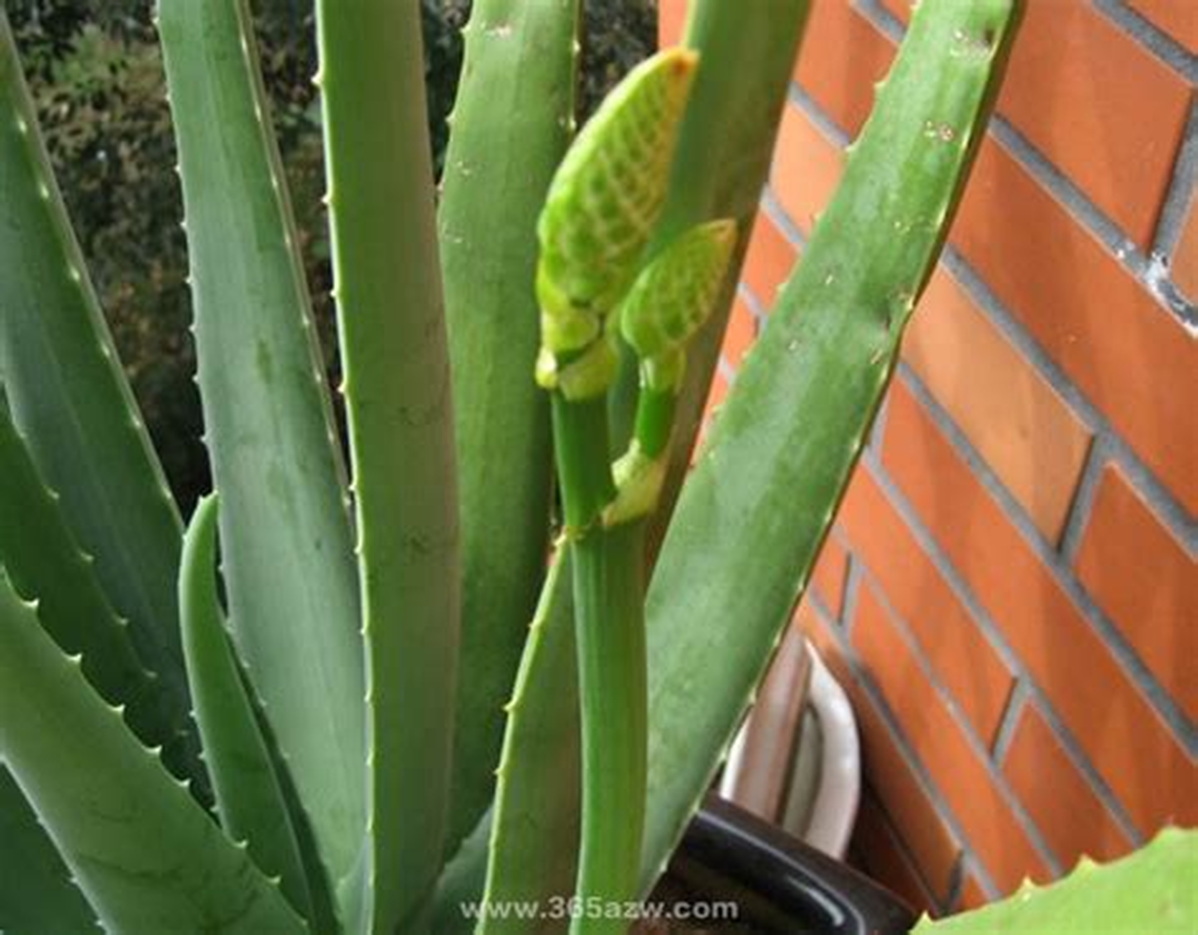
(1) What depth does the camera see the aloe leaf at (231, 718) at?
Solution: 1.030m
